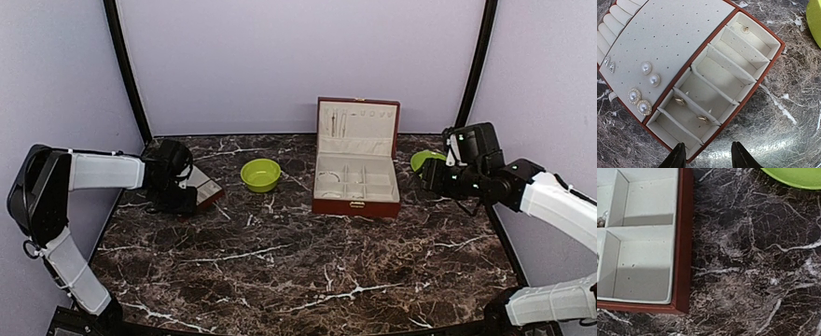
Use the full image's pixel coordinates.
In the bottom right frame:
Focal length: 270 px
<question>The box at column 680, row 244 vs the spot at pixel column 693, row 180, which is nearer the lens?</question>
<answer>The box at column 680, row 244</answer>
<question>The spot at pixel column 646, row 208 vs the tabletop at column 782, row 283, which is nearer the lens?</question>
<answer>The tabletop at column 782, row 283</answer>
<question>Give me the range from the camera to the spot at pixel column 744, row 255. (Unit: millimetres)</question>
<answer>292 mm</answer>
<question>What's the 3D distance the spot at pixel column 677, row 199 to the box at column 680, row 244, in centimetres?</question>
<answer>4.3 cm</answer>
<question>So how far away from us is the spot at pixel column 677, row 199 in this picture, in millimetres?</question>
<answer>254 mm</answer>
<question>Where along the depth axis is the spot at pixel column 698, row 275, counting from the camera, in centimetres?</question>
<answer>29.2 cm</answer>
